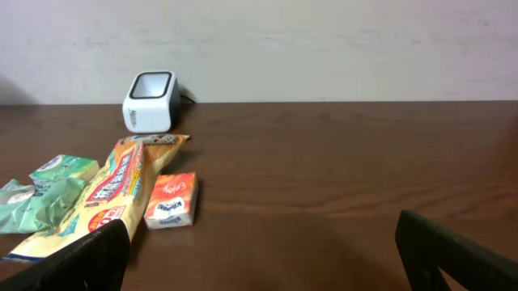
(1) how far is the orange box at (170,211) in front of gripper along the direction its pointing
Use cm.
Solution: Something like 16.3 cm.
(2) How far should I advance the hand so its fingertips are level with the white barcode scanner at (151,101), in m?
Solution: About 0.397 m.
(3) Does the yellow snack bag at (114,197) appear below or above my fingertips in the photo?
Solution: The yellow snack bag at (114,197) appears above the fingertips in the photo.
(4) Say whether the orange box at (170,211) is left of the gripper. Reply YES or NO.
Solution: YES
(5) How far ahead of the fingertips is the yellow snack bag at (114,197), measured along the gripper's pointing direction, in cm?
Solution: Roughly 17.3 cm.
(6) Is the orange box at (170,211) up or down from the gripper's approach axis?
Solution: In the end effector's frame, pointing straight at the orange box at (170,211) requires the gripper to move down.
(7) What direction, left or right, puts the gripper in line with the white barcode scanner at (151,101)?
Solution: That's left.
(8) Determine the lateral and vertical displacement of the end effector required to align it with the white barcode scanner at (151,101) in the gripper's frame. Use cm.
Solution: The gripper should go 19.5 cm to the left and 5.7 cm down.
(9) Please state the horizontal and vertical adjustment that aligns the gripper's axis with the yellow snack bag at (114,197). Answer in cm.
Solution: To line the gripper up with the yellow snack bag at (114,197) in its own frame, it should move 16.3 cm to the left and 10.8 cm down.
